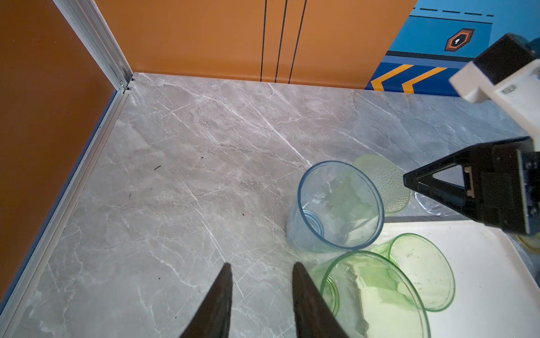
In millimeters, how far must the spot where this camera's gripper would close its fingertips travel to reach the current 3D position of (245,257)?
204

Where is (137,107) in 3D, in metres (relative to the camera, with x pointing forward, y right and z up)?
(0.396, -0.263, 0.113)

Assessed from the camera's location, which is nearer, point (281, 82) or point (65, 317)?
point (65, 317)

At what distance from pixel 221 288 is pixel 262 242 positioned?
22.7 centimetres

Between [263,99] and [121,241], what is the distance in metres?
0.357

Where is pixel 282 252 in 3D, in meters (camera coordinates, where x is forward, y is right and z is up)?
(0.287, 0.029, -0.123)

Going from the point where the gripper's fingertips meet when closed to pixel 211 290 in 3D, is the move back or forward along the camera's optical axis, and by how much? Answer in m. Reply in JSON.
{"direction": "back", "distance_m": 0.019}

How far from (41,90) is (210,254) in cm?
36.2

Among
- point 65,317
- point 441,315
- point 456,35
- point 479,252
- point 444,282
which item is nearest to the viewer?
point 444,282

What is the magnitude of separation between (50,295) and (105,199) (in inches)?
4.92

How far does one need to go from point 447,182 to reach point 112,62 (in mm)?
636

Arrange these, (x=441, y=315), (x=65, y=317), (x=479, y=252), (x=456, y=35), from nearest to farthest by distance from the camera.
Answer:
(x=65, y=317) → (x=441, y=315) → (x=479, y=252) → (x=456, y=35)

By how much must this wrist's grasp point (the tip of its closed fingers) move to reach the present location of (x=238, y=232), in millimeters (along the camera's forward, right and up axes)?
(202, -38, -47)

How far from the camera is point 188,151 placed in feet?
1.170

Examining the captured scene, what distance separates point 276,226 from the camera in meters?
0.304

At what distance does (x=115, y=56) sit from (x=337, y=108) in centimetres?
51.6

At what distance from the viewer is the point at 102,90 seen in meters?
0.426

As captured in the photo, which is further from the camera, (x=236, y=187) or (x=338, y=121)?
(x=338, y=121)

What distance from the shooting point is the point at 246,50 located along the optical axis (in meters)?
0.427

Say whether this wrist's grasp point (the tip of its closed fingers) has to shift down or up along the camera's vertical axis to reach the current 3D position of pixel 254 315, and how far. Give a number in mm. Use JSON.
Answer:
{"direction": "down", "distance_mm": 134}

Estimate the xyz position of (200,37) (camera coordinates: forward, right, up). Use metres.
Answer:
(0.405, -0.134, 0.256)

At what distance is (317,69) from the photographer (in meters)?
0.462

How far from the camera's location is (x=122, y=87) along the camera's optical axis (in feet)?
1.531

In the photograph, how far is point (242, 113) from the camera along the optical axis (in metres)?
0.409

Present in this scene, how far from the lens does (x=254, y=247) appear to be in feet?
0.944

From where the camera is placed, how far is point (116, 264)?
26.6cm
